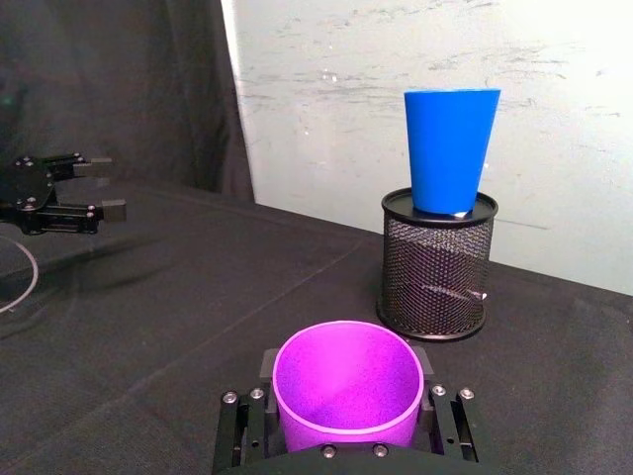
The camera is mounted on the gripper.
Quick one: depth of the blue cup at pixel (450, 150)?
25.3cm
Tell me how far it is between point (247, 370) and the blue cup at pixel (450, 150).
20.3cm
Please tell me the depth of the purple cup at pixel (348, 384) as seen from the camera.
16.8cm
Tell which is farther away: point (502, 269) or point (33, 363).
Point (502, 269)
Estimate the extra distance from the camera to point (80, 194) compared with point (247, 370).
48.1cm
